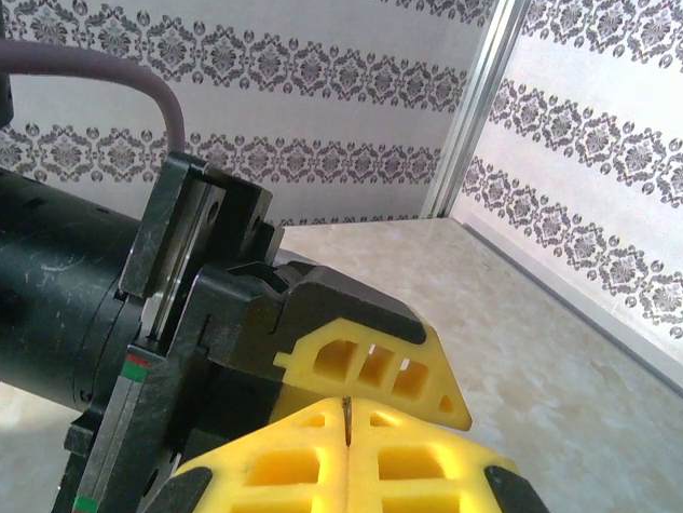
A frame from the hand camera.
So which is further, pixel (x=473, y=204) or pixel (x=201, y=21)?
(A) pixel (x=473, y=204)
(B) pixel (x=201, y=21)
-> A
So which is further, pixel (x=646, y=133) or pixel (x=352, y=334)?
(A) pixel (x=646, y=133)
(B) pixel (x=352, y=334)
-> A
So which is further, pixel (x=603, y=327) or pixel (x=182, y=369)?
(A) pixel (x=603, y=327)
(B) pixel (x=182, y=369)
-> A
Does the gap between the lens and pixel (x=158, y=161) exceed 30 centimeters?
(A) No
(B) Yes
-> B
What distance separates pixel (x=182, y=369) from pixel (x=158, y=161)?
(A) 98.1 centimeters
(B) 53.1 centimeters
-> B
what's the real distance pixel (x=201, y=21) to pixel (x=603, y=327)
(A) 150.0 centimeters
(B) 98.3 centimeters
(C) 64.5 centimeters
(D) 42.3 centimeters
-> C
